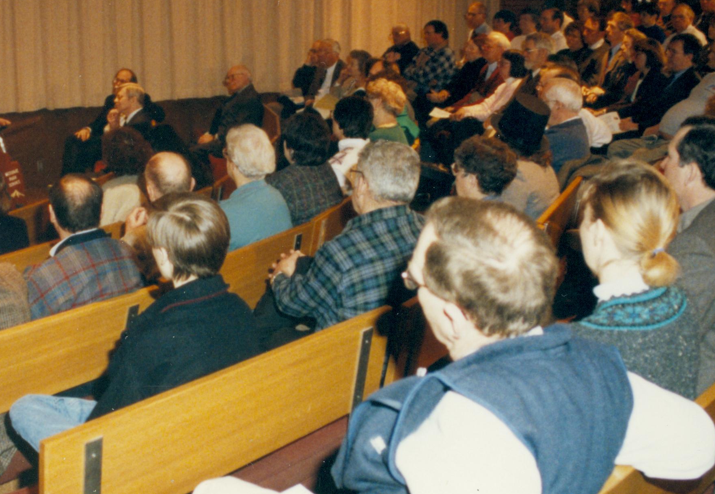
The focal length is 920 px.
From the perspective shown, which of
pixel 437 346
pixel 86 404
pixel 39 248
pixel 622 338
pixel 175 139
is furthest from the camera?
pixel 175 139

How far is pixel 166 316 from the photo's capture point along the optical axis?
2.40 m

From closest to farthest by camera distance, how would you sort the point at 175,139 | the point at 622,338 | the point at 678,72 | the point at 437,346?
the point at 622,338
the point at 437,346
the point at 175,139
the point at 678,72

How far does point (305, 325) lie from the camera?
3.63 meters

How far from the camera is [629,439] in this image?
6.00ft

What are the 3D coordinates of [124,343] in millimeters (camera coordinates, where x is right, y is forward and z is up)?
(-628, 2423, -260)

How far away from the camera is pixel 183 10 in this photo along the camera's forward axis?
30.6 feet

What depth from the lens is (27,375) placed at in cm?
282

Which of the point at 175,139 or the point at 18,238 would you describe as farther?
the point at 175,139

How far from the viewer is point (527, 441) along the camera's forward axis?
4.85ft

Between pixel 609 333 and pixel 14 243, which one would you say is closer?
pixel 609 333

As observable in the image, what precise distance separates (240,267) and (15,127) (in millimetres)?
4661

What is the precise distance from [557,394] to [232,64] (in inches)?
355

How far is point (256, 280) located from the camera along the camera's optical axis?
3.77 m

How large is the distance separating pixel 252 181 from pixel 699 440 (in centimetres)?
266

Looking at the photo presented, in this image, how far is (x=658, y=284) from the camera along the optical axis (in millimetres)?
2243

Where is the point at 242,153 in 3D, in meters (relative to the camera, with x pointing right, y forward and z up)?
(-0.52, 4.14, 0.43)

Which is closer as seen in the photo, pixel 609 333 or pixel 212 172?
pixel 609 333

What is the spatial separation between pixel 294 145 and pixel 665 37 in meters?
7.59

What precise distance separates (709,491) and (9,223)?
3.09 meters

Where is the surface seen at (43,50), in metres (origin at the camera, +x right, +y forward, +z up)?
(-2.88, 8.20, 1.80)

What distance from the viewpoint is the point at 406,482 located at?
1.54m

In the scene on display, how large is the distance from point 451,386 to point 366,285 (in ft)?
5.29
